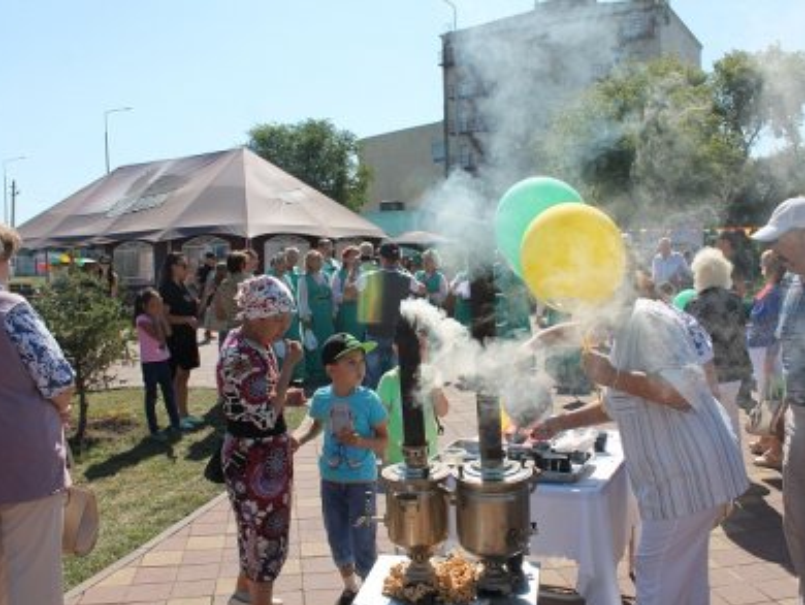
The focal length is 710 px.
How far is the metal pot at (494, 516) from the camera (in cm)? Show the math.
Opposite edges: (507, 462), (506, 559)
Actual size ≈ 26.2 cm
Size in the image = √((507 - 506)² + (559 - 462)²) = 97 px
Depth = focal length · actual size / size in the image = 710 · 26.2 / 97 = 191.8 cm
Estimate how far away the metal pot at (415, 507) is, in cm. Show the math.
Opposite edges: (403, 462), (403, 549)
Actual size ≈ 23.6 cm
Size in the image = 549 - 462 = 87 px
Depth = focal length · actual size / size in the image = 710 · 23.6 / 87 = 192.6 cm
